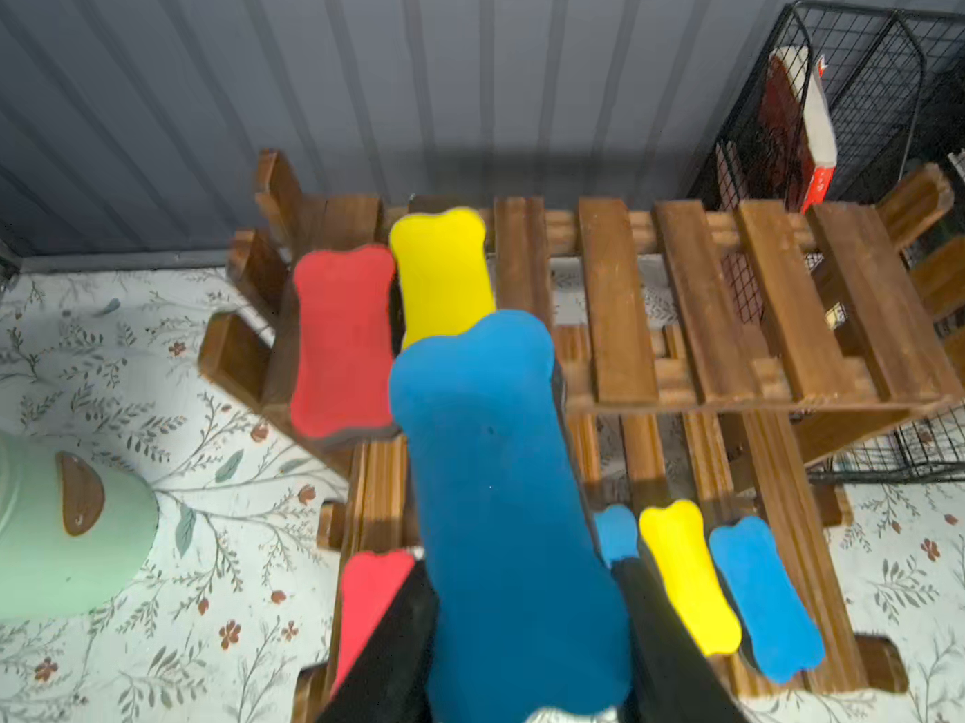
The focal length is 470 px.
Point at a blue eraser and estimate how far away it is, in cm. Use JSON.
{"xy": [783, 632], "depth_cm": 24.0}
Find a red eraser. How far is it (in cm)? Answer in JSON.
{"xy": [341, 280], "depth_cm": 17.7}
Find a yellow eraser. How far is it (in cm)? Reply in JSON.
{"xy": [668, 528], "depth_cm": 25.6}
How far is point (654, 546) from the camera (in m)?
0.252
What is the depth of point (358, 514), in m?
0.266
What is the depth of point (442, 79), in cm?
40.4
